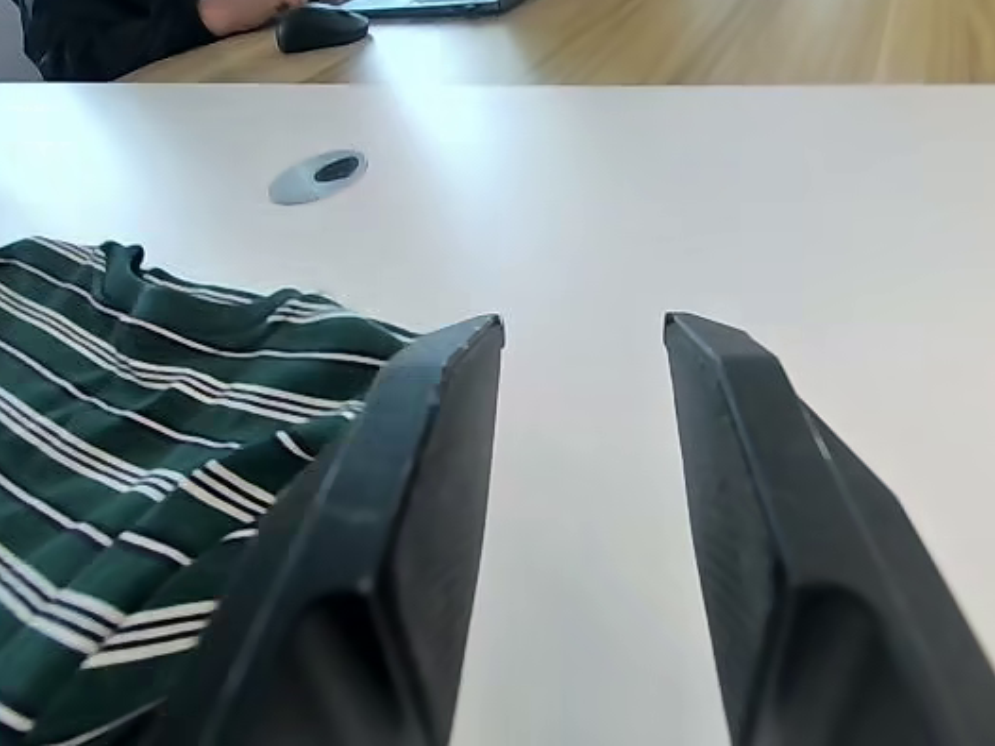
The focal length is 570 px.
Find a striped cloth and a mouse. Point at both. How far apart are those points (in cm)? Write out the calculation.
Striped cloth: at (142, 406), depth ≈ 21.8 cm
Mouse: at (337, 23), depth ≈ 62.0 cm
Gap in the image plane ≈ 36.6 cm
Depth gap = 62.0 − 21.8 = 40.2 cm
Distance = √(gap in the image plane² + depth gap²) = √(36.6² + 40.2²) = 54.4 cm
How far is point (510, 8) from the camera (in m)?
0.587
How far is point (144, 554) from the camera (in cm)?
16.2
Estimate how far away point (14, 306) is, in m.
0.286
